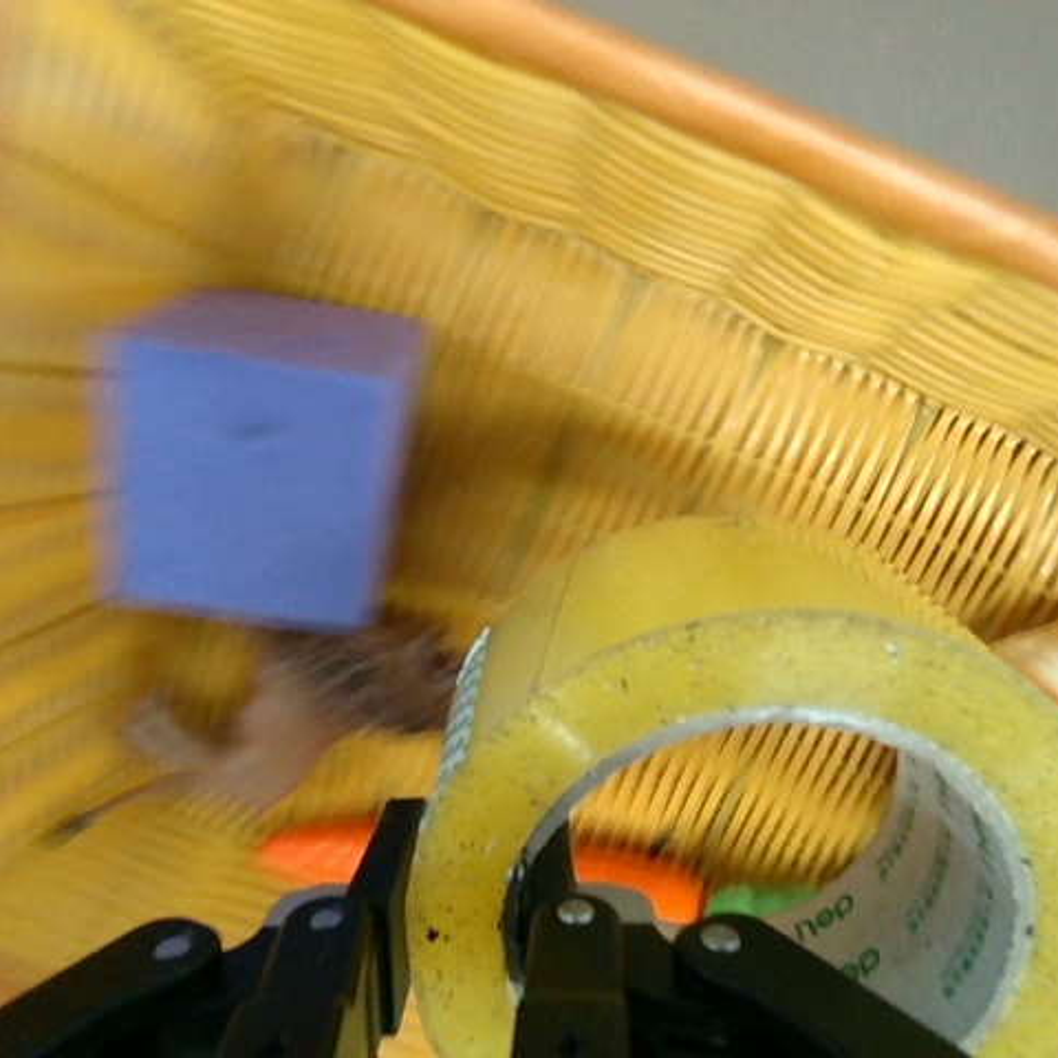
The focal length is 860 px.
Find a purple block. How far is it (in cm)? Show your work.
Position in the image: (258, 408)
Endpoints: (107, 435), (399, 480)
Size in the image = sqrt((399 - 107)^2 + (480 - 435)^2) = 295 px
Real size: about 6.2 cm
Depth = focal length * real size / size in the image = 860 * 6.2 / 295 = 18.1 cm
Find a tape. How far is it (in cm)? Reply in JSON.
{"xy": [984, 909], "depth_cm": 13.2}
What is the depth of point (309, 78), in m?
0.189
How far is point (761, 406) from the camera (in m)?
0.235
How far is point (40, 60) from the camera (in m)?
0.168
